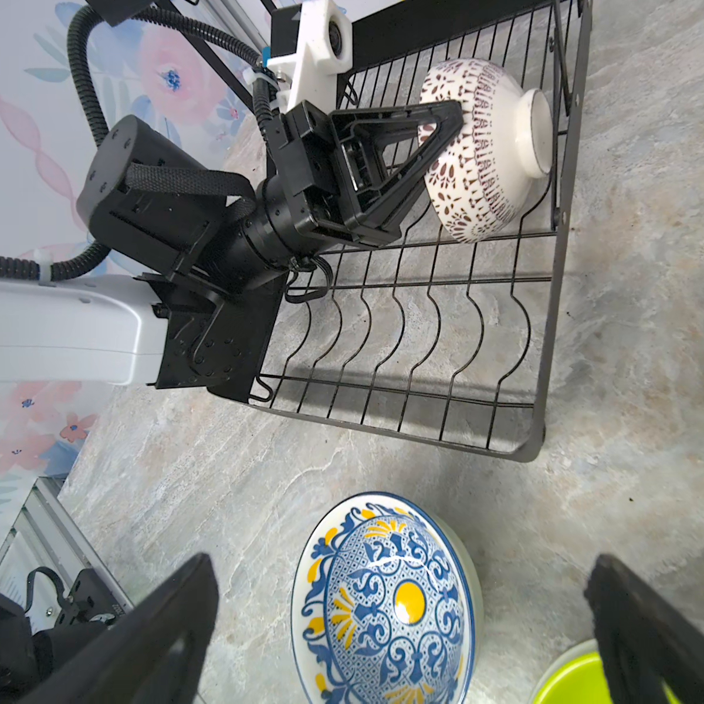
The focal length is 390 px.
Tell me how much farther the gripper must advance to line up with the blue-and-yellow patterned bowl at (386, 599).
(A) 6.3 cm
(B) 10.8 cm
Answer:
(B) 10.8 cm
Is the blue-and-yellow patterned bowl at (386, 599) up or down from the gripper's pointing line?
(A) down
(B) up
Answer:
(A) down
